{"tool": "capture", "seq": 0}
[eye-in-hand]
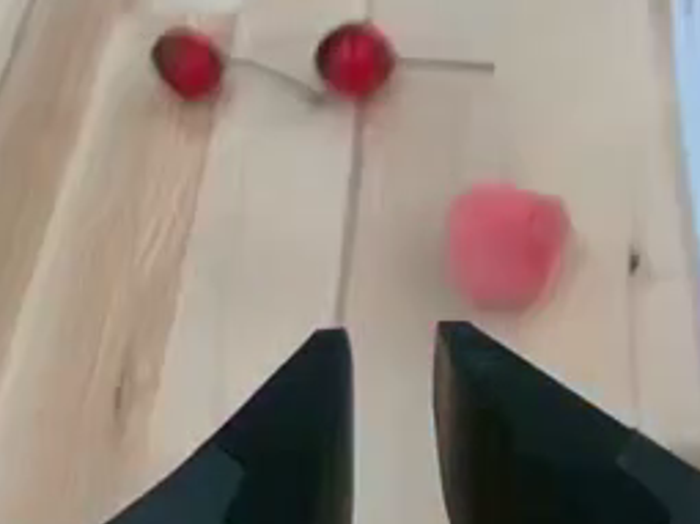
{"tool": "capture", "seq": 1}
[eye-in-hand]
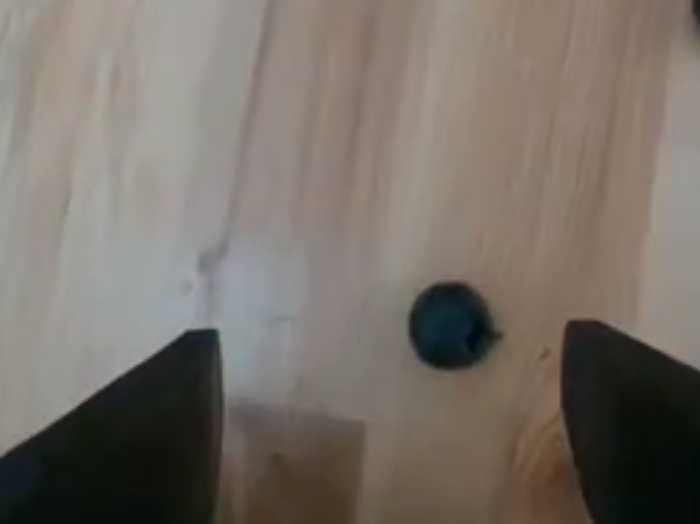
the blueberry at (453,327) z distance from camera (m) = 0.155
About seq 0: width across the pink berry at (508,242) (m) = 0.029
